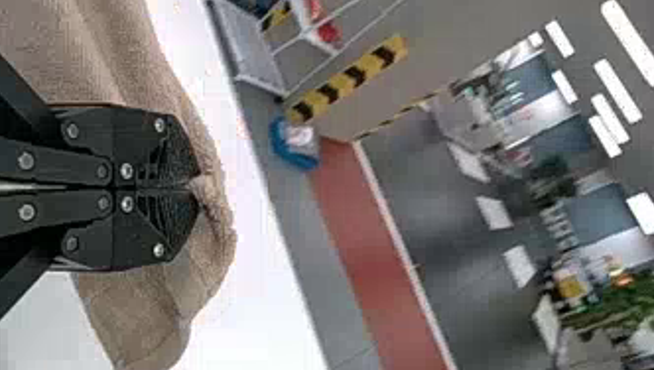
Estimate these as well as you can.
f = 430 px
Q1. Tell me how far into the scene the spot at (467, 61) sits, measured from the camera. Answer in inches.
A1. Roughly 102.2 inches from the viewpoint.

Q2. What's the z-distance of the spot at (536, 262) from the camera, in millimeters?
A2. It's about 8189 millimeters away.

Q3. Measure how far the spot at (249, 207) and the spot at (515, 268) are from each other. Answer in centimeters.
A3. I get 656.2 centimeters.

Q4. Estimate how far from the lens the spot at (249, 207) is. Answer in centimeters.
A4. Approximately 56.0 centimeters.

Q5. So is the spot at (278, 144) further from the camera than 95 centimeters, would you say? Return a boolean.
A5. true

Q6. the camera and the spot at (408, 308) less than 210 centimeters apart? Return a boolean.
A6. false

